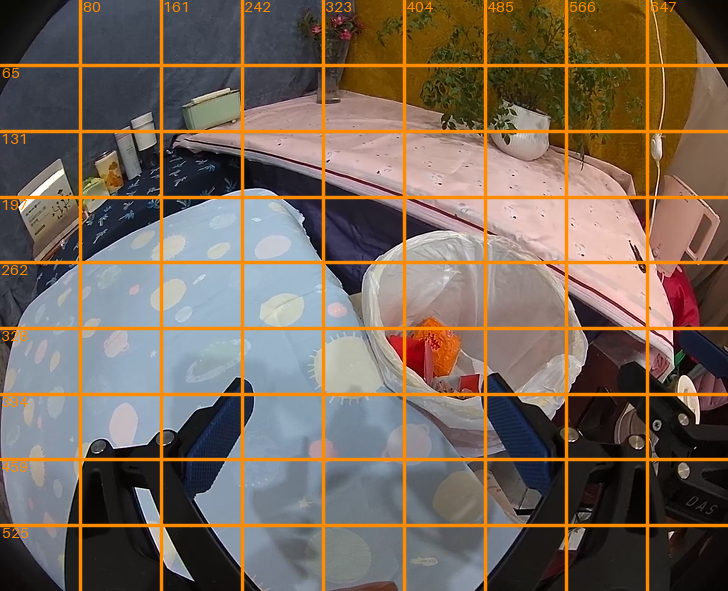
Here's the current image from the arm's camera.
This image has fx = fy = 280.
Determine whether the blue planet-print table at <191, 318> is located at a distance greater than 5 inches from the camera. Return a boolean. True
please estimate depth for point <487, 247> 13.7 inches
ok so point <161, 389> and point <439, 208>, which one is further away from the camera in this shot Point <439, 208>
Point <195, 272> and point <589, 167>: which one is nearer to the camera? Point <195, 272>
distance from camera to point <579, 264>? 11.5 inches
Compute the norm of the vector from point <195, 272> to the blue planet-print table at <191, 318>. 3.1 inches
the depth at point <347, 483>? 6.7 inches
